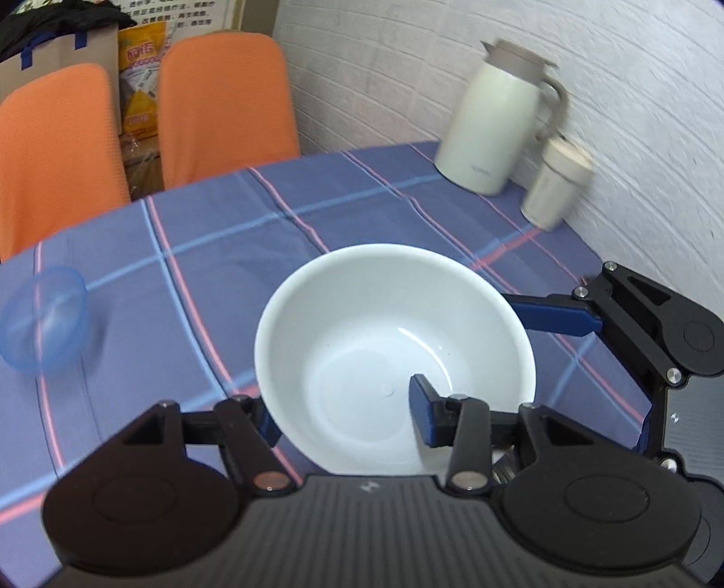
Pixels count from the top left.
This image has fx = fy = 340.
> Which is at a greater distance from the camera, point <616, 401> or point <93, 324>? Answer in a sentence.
It would be point <616, 401>.
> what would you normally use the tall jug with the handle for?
it's for holding and pouring drinks.
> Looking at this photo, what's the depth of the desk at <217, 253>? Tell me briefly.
Maybe 0.305 metres.
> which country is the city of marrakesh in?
morocco
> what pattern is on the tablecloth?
plaid
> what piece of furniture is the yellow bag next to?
chair
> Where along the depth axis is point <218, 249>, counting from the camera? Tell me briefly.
0.310 metres from the camera.
